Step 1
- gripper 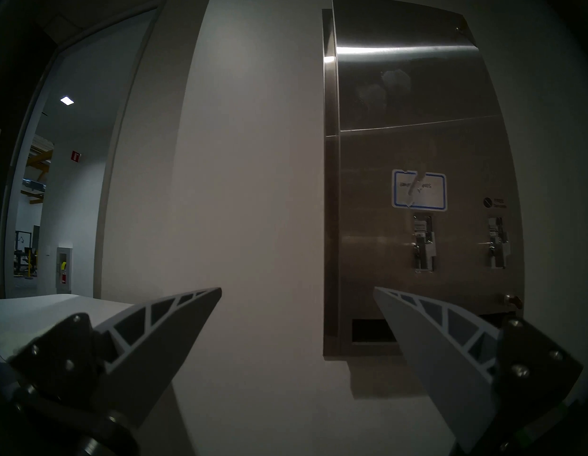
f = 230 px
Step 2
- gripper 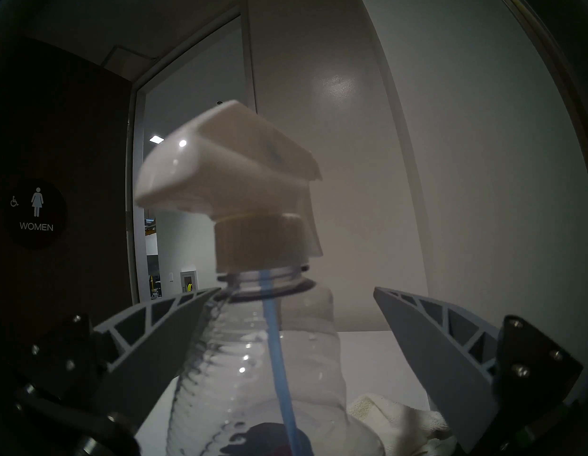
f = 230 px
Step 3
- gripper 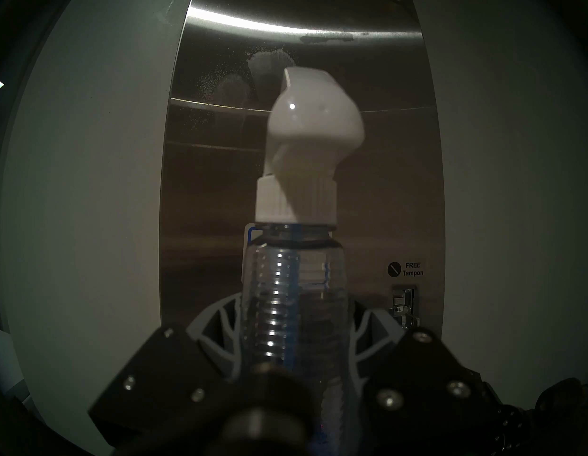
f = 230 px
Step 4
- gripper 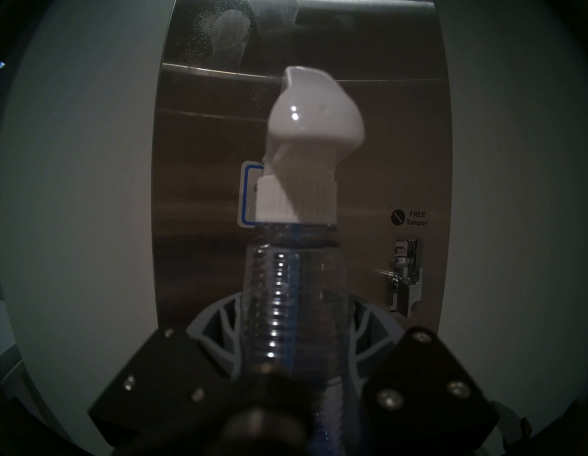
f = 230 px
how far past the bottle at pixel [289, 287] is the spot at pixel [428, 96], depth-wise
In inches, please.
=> about 5.6 in
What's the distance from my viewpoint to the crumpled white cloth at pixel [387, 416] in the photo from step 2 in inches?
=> about 8.0 in
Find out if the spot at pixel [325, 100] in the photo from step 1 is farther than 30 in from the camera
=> no
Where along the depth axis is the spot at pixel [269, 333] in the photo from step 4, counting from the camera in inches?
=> about 3.3 in
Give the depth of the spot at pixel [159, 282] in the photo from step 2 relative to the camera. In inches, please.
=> about 143.4 in
